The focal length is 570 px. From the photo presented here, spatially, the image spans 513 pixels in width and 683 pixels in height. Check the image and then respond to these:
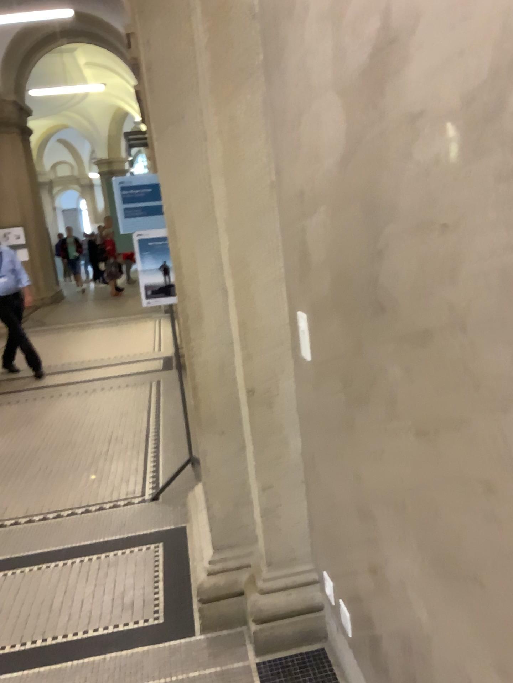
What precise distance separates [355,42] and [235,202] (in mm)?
847

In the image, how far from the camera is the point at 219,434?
2143 millimetres

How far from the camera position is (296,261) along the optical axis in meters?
1.70

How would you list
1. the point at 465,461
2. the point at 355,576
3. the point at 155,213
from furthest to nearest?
the point at 155,213, the point at 355,576, the point at 465,461

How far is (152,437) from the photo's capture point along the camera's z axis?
4.19 metres

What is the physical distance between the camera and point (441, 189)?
794 mm

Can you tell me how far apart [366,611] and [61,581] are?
1.67m

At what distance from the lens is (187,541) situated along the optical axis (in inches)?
106

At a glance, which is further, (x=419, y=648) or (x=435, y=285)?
(x=419, y=648)

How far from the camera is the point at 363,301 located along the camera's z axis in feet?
3.89

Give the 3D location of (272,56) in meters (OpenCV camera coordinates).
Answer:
(0.04, -0.79, 1.60)

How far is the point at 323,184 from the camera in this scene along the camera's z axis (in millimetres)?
1330

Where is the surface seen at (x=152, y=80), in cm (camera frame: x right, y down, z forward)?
(-35, -85, 188)

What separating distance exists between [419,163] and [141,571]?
2.35 m

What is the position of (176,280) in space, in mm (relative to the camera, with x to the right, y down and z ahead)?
(-282, -206, 1988)

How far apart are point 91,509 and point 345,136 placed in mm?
2770

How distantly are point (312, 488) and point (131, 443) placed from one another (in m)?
2.52

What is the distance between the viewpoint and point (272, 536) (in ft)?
6.82

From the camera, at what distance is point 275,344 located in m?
1.94

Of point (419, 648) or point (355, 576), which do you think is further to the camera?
point (355, 576)

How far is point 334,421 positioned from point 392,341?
21.3 inches

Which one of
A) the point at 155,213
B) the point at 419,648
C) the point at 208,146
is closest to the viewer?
the point at 419,648

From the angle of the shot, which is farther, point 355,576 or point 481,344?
point 355,576
